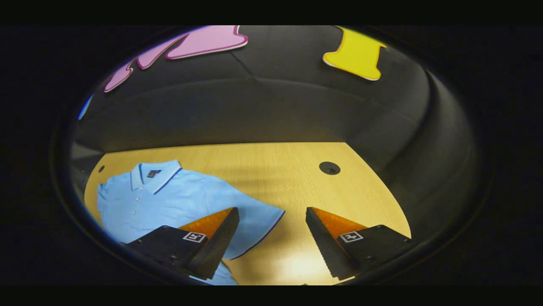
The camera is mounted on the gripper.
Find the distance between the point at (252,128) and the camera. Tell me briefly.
I'd say 0.328 m.
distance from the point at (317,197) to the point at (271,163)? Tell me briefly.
0.129 m or so.
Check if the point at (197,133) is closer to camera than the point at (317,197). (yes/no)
No
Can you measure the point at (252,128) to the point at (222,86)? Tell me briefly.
0.153 m or so.
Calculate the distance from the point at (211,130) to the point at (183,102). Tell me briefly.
I'd say 0.128 m.
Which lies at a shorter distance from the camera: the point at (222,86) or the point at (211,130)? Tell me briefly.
Pretty sure it's the point at (222,86).
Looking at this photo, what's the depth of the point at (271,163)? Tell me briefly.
Around 0.287 m.
